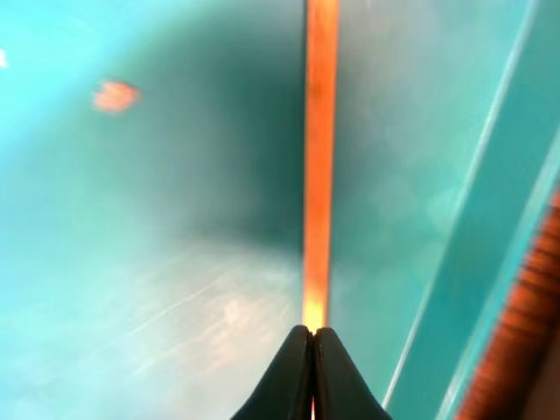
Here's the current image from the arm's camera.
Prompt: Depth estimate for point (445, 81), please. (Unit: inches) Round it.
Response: About 4 inches

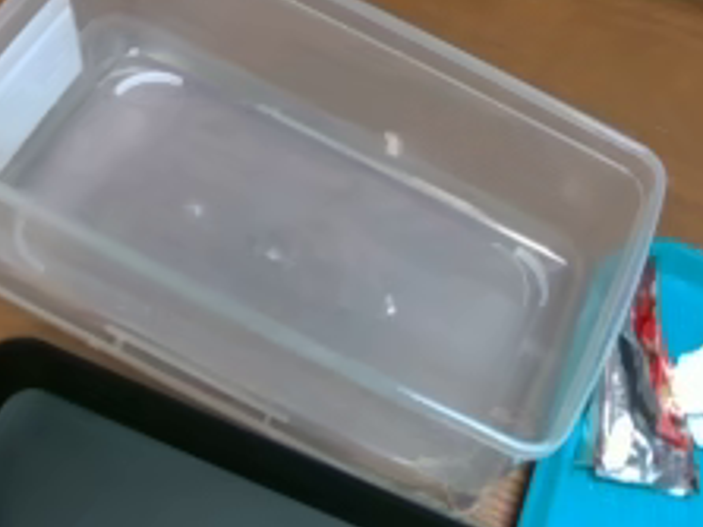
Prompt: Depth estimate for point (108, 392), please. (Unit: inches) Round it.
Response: About 20 inches

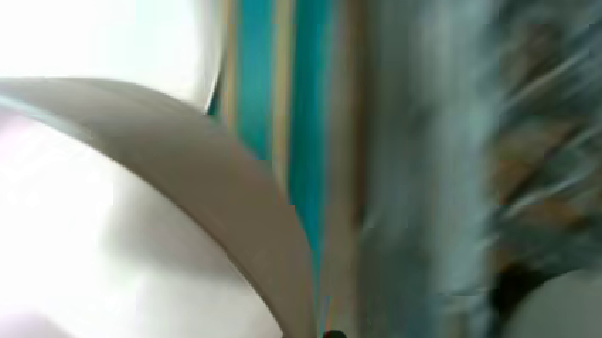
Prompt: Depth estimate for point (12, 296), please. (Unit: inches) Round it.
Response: About 5 inches

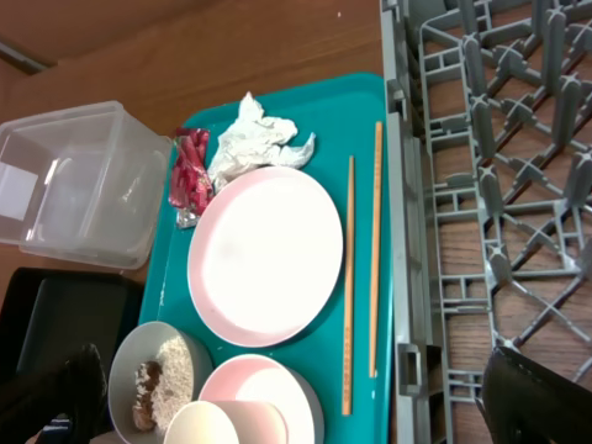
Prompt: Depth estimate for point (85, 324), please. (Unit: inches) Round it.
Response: About 21 inches

